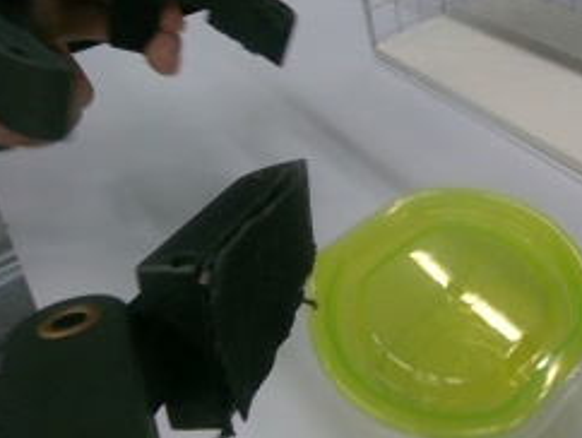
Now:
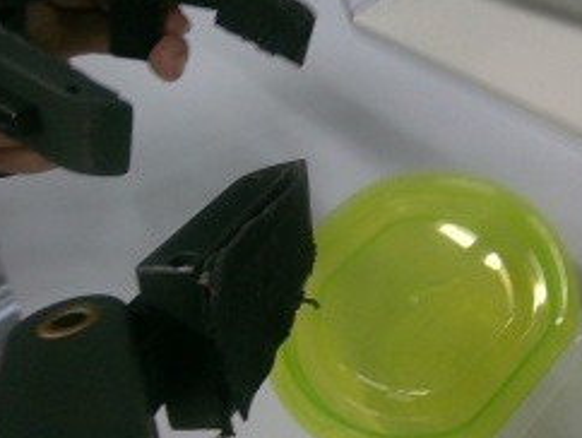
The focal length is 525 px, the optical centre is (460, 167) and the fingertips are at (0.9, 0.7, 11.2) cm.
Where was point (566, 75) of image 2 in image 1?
[575, 118]
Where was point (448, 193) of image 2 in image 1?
[481, 208]
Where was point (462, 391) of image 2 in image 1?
[491, 383]
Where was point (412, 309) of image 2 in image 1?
[445, 306]
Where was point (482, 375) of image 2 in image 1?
[509, 370]
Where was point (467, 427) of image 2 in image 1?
[497, 413]
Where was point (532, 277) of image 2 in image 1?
[557, 288]
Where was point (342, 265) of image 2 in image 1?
[382, 262]
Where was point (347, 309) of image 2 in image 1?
[385, 301]
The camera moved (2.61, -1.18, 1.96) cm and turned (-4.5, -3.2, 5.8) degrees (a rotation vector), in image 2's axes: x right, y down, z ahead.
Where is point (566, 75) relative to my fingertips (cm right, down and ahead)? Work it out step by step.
Match in image 1: (575, 118)
Lens distortion: small
Without the rotation = (575, 118) rotated by (4.5, 3.2, -5.8) degrees = (600, 62)
Shift in x = 600 - 566 = 34 px
Pixels from centre = 600 - 460 = 140 px
Depth = (focal length × move right - pixels from centre × move ahead) / shift = (525 × 2.61 - 140 × 1.96) / 34 = (1370.25 - 274.4) / 34 = 1095.85 / 34 = 32.2 cm
Right of the camera = (x - centre x) × depth / focal length = (566 - 460) × 32.2 / 525 = 6.5 cm
Down from the camera = (y - centre y) × depth / focal length = (75 - 167) × 32.2 / 525 = -5.6 cm
From the fingertips = (right, down, depth) - fingertips = (6.5, -5.6, 32.2) - (0.9, 0.7, 11.2) = (5.6, -6.3, 21.0) cm
If I closed now, would that point be between the fingertips? no
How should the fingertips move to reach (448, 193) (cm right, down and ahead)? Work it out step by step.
Match in image 1: (481, 208)
Lens distortion: small
Without the rotation = (481, 208) rotated by (4.5, 3.2, -5.8) degrees = (512, 163)
Shift in x = 512 - 448 = 64 px
Pixels from centre = 512 - 460 = 52 px
Depth = (focal length × move right - pixels from centre × move ahead) / shift = (525 × 2.61 - 52 × 1.96) / 64 = (1370.25 - 101.92) / 64 = 1268.33 / 64 = 19.8 cm
Right of the camera = (x - centre x) × depth / focal length = (448 - 460) × 19.8 / 525 = -0.5 cm
Down from the camera = (y - centre y) × depth / focal length = (193 - 167) × 19.8 / 525 = 1.0 cm
From the fingertips = (right, down, depth) - fingertips = (-0.5, 1.0, 19.8) - (0.9, 0.7, 11.2) = (-1.4, 0.3, 8.6) cm
If I closed now, would that point be between the fingertips? no
